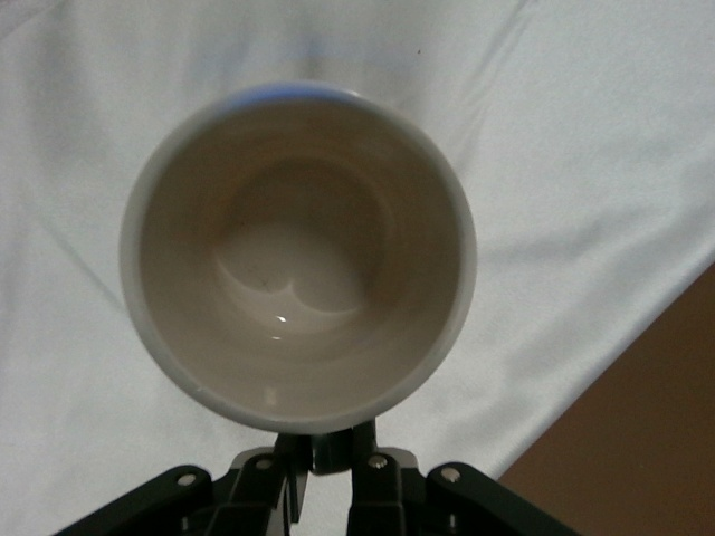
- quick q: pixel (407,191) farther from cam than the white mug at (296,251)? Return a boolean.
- false
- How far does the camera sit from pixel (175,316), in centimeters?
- ~14.1 centimeters
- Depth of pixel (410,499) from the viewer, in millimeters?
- ~106 millimeters
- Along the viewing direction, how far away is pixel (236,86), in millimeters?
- ~197 millimeters
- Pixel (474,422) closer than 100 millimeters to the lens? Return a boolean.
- false
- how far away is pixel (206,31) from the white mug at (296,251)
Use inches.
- ~4.2 inches
